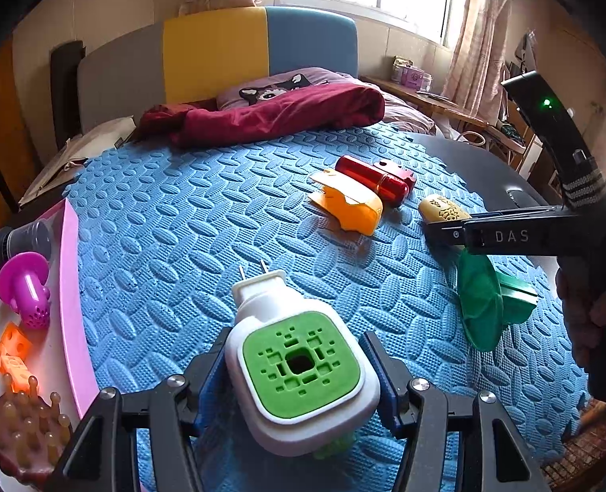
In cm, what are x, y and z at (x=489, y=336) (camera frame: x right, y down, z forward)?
(11.3, 5.1, 10.9)

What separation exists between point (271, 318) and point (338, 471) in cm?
8.2

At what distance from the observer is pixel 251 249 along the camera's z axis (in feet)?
0.55

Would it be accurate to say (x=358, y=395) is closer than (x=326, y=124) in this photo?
Yes

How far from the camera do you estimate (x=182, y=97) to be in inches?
27.08

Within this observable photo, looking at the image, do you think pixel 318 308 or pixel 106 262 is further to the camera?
pixel 106 262

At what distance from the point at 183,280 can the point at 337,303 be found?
0.322ft

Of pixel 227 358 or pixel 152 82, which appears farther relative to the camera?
pixel 152 82

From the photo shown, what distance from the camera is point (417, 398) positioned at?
0.06 meters

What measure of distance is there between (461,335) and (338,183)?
14.3 cm

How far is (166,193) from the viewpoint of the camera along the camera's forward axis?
0.688ft

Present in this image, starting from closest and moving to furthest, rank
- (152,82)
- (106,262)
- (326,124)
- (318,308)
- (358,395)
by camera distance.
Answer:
(358,395)
(318,308)
(106,262)
(326,124)
(152,82)

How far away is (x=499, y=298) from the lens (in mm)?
109

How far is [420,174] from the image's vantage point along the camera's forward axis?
28.1 cm

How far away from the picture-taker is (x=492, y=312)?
0.11m

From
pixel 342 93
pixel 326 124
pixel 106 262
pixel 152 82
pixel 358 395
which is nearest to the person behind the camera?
pixel 358 395

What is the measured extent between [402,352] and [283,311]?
80 mm

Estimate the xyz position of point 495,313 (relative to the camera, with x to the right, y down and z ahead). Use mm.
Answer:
(113, 36, 108)

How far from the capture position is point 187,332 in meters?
0.12

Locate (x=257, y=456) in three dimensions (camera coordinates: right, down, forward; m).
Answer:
(-0.020, 0.095, 0.080)

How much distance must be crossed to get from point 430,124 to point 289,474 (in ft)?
2.36

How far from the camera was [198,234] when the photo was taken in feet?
0.57

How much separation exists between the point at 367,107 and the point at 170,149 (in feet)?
0.96
